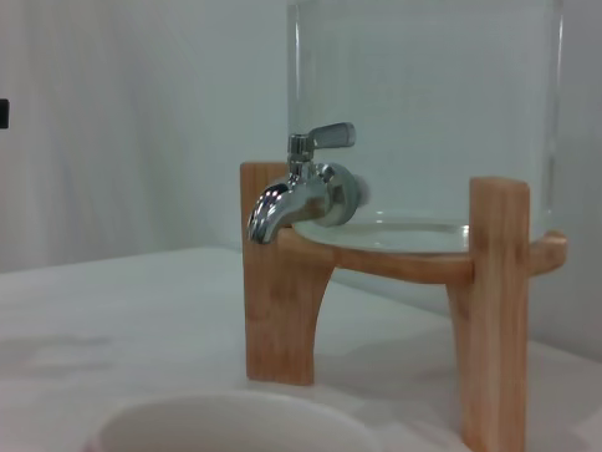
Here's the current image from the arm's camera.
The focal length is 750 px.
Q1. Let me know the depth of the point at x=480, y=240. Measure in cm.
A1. Close to 37.1cm.

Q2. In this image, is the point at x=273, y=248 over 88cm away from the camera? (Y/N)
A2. N

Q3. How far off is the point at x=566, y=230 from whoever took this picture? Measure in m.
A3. The depth is 0.550m.

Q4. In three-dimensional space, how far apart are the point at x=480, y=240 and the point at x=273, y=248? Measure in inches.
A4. roughly 5.8in

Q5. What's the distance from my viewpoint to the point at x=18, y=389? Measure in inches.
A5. That's 19.9in.

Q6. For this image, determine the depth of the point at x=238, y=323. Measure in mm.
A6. The point at x=238, y=323 sits about 645mm away.

